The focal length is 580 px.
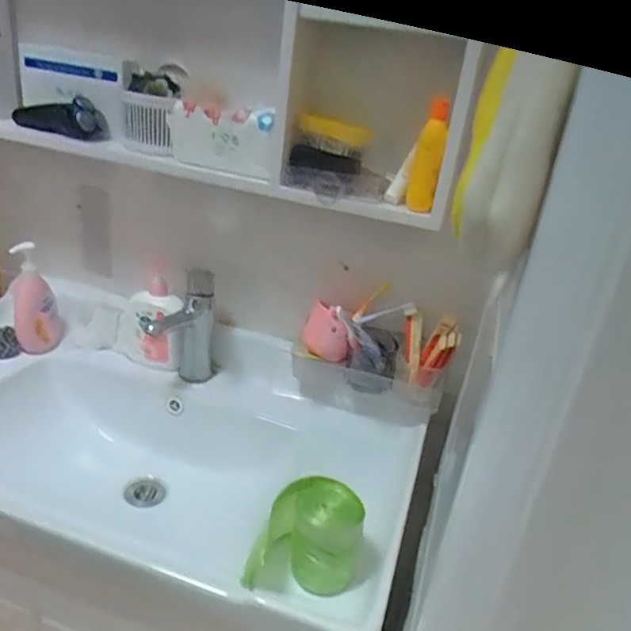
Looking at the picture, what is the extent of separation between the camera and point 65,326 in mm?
1022

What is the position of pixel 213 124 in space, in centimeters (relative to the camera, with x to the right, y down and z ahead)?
(-13.6, -25.4, 76.9)

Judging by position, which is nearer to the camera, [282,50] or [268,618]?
[268,618]

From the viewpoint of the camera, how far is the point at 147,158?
84.8 cm

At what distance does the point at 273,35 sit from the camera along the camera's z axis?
0.73 m

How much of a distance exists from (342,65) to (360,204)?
20.5cm

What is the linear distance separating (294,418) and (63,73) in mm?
634

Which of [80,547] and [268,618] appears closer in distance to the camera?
[268,618]

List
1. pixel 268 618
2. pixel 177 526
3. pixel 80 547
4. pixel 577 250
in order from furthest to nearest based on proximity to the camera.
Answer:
pixel 177 526 > pixel 80 547 > pixel 268 618 > pixel 577 250

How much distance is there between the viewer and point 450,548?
29.13 inches

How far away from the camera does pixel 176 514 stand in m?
0.94

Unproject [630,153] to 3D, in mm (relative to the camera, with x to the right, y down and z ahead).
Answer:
(90, -46, 166)

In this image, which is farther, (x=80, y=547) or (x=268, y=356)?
(x=268, y=356)

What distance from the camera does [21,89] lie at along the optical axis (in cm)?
90.9

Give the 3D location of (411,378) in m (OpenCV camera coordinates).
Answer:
(0.142, 0.093, 0.853)

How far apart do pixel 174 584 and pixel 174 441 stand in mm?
371

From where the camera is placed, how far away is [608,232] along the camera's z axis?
268 millimetres

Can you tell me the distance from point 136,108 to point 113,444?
20.98 inches

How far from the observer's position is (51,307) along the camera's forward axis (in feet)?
3.19

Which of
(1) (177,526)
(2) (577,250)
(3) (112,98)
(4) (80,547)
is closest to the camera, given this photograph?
(2) (577,250)

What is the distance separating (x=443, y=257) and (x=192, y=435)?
1.623 ft

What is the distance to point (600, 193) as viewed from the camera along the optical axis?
0.714ft

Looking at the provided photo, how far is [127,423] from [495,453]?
603mm
